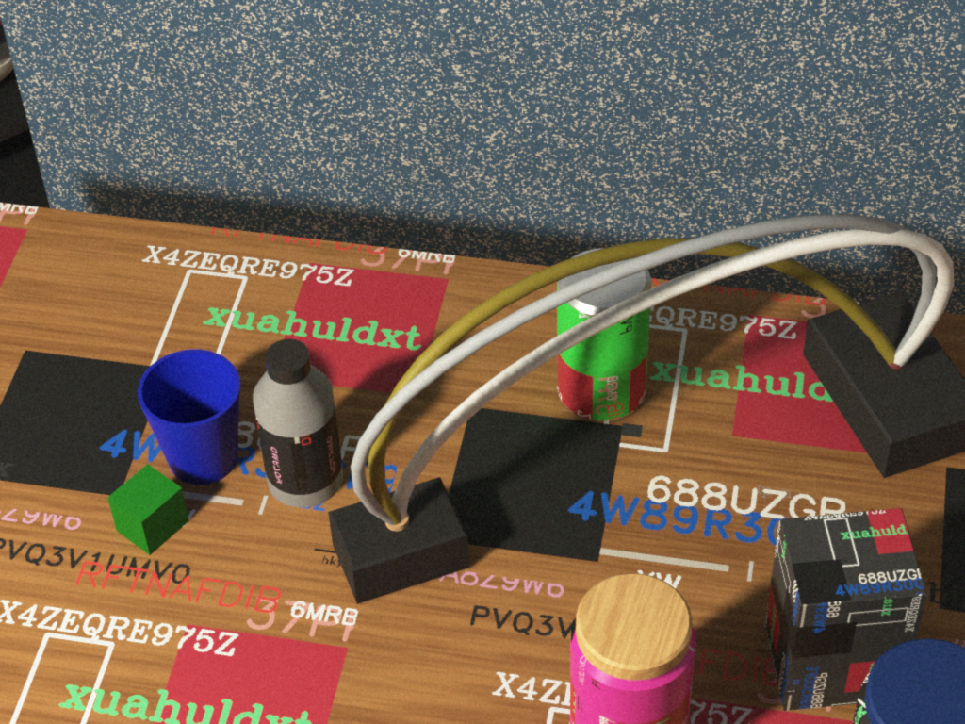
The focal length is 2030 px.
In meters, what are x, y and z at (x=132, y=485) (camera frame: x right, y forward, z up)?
(-0.245, 1.419, -0.087)

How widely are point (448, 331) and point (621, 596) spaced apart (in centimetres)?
20.0

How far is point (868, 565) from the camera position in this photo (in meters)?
1.258

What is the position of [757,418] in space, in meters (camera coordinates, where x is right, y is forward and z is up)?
(0.203, 1.496, -0.041)

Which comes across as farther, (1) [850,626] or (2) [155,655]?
(2) [155,655]

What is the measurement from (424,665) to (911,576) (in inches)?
13.04

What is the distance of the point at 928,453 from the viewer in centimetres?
145.1

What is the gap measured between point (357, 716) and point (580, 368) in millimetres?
301

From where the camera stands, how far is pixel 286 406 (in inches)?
54.25

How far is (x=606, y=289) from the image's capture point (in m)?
1.418

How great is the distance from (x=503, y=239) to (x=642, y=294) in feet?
2.279

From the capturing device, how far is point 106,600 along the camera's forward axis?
1403 mm

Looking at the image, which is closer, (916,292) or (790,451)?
(790,451)

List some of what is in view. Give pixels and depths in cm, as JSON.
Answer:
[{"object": "box", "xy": [840, 602], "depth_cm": 124.1}, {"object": "can", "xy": [607, 356], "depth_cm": 143.9}]

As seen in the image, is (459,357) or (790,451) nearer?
(459,357)

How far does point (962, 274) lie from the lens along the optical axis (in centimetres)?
189.9

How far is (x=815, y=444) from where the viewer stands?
1.478m

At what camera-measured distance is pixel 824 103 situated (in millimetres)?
1776
